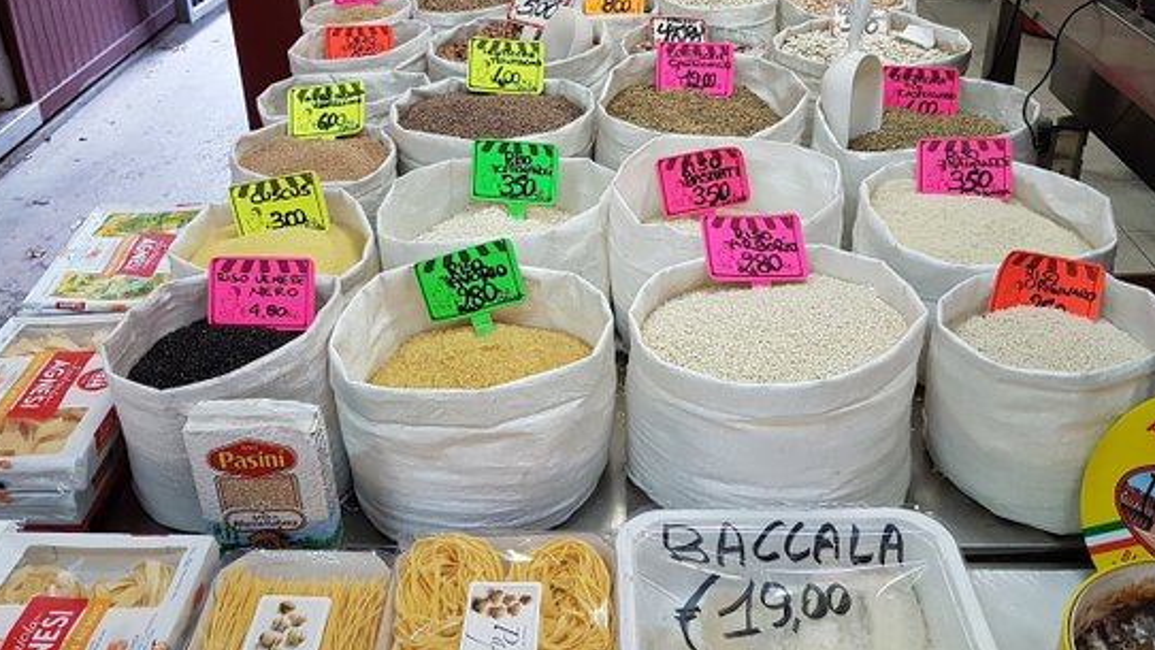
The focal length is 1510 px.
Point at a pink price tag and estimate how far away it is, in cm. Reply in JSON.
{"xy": [261, 293], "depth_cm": 135.8}
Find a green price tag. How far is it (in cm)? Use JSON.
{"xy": [472, 284], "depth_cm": 139.2}
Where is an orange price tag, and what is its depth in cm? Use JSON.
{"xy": [1049, 284], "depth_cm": 138.8}
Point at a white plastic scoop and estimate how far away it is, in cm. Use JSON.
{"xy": [853, 79], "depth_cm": 164.8}
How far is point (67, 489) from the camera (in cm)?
131.3
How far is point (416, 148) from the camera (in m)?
1.694
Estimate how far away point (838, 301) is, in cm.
138.7
